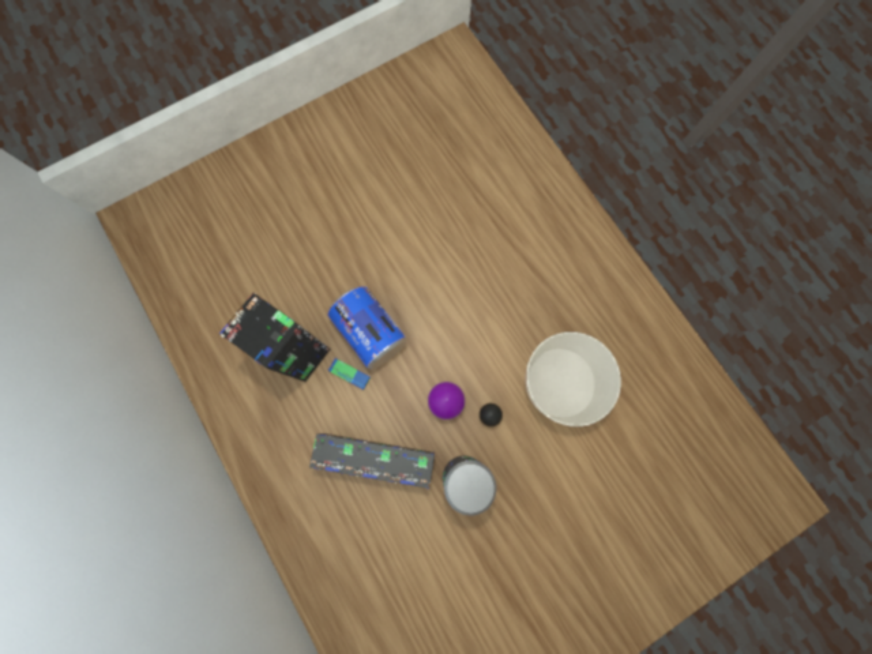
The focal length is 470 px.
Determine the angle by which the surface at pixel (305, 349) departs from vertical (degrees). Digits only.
0

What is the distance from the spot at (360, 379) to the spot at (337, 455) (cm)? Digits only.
12.3

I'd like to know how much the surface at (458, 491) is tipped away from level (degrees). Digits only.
0

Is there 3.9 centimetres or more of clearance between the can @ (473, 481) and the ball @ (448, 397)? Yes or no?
yes

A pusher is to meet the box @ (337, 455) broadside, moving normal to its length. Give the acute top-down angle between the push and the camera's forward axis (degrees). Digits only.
9

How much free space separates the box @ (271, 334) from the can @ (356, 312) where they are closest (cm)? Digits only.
2.9

